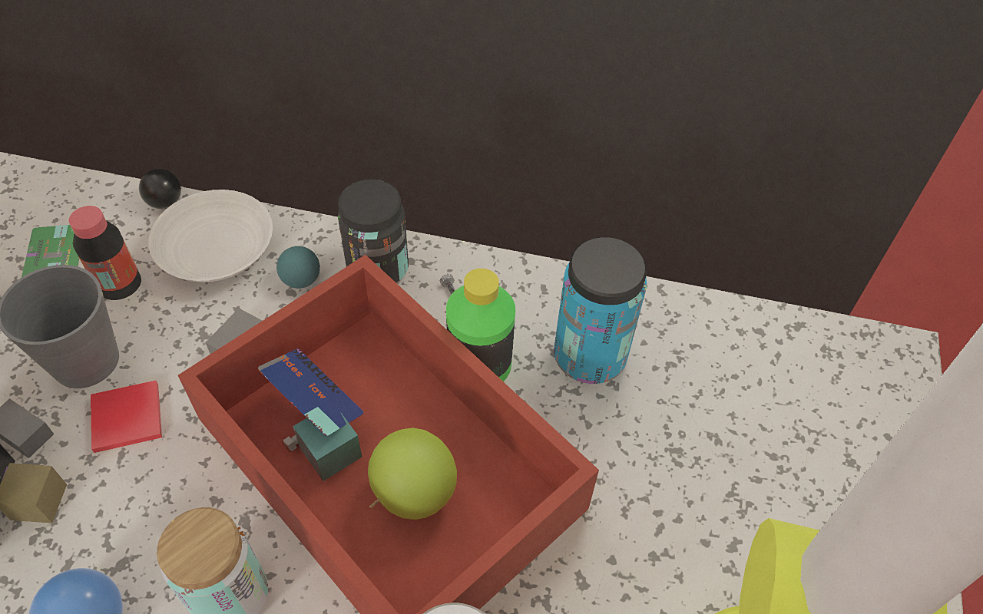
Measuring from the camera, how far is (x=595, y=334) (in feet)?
2.505

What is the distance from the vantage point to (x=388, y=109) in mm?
1137

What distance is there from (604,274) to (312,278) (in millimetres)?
307

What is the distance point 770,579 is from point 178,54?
0.989m

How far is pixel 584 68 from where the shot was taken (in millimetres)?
1017

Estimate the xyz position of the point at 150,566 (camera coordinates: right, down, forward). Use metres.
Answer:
(-0.279, 0.213, 0.719)

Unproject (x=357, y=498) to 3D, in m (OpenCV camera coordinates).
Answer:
(-0.115, 0.165, 0.756)

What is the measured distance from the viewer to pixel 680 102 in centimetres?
102.3

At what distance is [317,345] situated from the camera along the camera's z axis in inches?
33.22

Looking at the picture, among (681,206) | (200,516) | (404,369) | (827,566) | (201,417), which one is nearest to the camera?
(827,566)

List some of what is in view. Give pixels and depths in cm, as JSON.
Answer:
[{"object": "bottle", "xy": [104, 252], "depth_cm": 82.8}, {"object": "cube", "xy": [328, 447], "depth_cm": 74.0}]

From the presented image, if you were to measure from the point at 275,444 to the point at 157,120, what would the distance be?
67.5cm

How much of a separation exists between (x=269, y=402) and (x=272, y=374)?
2.71 inches

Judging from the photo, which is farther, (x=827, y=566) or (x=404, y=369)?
(x=404, y=369)

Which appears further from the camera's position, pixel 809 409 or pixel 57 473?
pixel 809 409

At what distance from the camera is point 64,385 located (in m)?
0.820

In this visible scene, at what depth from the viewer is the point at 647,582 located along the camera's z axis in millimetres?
720

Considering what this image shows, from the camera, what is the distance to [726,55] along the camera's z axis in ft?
3.150
